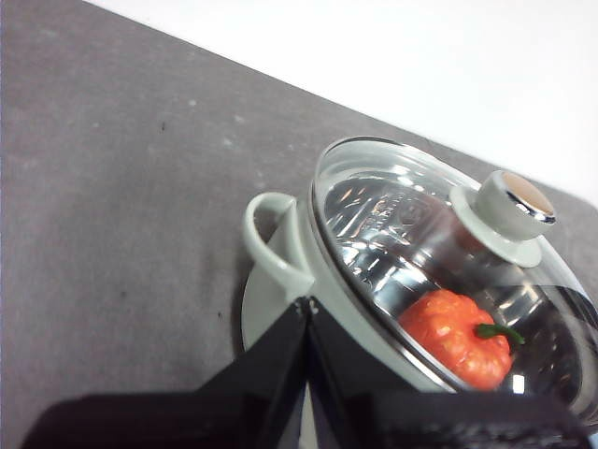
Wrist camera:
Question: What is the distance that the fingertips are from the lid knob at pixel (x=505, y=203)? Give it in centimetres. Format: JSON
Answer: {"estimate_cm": 17.1}

